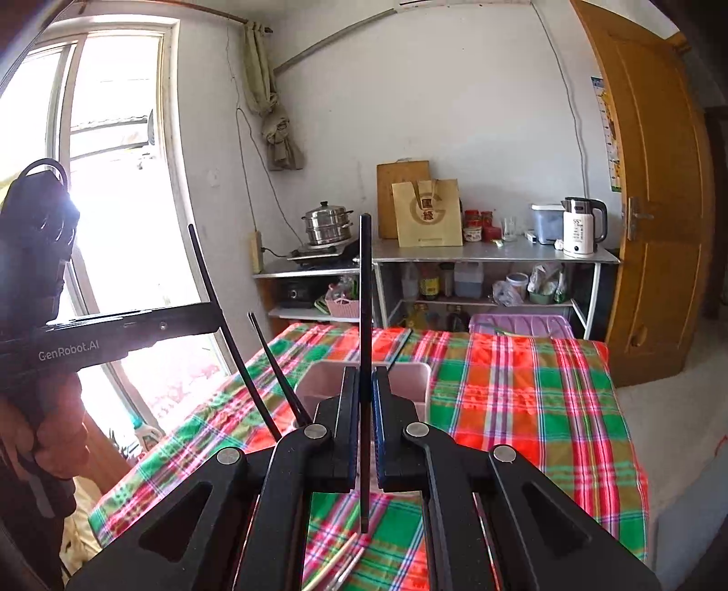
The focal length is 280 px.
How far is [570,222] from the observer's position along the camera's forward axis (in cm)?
84.0

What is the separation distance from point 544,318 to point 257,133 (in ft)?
6.311

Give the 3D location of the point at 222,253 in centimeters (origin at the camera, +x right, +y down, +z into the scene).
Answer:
(-72.7, -27.0, 131.3)

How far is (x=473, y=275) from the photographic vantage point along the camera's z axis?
1.373 meters

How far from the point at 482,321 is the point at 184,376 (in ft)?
6.563

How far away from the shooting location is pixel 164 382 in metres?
1.641

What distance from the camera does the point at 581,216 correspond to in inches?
31.02

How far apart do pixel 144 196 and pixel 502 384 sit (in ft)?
7.717

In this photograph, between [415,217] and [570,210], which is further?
[415,217]

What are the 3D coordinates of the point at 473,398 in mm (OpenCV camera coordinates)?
(181, 150, 410)

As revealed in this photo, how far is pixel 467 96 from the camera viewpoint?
1105 mm

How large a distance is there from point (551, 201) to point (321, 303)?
136.7cm

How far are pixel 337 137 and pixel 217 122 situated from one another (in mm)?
725

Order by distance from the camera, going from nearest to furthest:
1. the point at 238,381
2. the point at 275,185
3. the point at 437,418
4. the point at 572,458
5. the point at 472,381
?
the point at 572,458, the point at 437,418, the point at 472,381, the point at 238,381, the point at 275,185

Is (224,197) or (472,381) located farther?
(224,197)

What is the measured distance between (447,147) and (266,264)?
1.229 meters

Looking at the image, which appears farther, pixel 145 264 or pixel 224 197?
pixel 145 264

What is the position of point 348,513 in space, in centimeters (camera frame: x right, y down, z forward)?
(-1.6, 24.8, 26.6)

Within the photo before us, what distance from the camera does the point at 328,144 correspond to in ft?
4.971

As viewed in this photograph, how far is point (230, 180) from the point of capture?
1.287 m

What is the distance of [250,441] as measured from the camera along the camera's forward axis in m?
0.390

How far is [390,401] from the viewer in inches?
3.71

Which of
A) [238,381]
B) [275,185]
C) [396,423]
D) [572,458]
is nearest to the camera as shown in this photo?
[396,423]
